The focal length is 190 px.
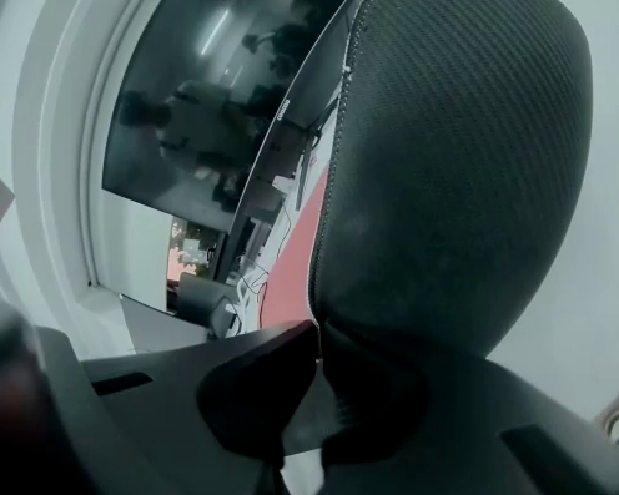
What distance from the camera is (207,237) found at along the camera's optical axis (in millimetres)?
1304

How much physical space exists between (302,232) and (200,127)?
0.965 feet

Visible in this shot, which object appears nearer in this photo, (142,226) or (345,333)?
(345,333)

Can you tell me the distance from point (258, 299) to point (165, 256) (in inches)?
30.82

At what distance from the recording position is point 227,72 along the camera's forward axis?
25.9 cm

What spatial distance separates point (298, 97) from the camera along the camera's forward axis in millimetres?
358

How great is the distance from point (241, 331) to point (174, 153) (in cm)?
53.0

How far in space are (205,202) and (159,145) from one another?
159mm

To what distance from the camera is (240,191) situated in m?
0.394

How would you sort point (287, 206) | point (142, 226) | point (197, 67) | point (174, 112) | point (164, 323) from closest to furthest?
1. point (197, 67)
2. point (174, 112)
3. point (287, 206)
4. point (164, 323)
5. point (142, 226)

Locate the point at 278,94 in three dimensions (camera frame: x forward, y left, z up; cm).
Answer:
(29.9, 6.3, 29.5)

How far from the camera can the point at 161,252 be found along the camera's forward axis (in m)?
0.877

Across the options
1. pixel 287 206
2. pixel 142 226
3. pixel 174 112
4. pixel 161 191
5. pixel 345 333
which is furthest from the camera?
pixel 142 226

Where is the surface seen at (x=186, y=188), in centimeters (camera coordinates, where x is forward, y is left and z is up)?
(36.5, 27.0, 12.2)

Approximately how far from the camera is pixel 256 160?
0.363 metres

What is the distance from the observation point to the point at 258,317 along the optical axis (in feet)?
1.289

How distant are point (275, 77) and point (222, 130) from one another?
0.146 metres

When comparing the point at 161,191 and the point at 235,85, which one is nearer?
the point at 235,85

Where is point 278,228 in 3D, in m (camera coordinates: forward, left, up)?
(0.514, 0.084, 0.050)

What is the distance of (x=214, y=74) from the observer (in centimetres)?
25.4

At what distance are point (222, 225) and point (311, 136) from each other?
0.976 ft

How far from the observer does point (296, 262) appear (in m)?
0.288
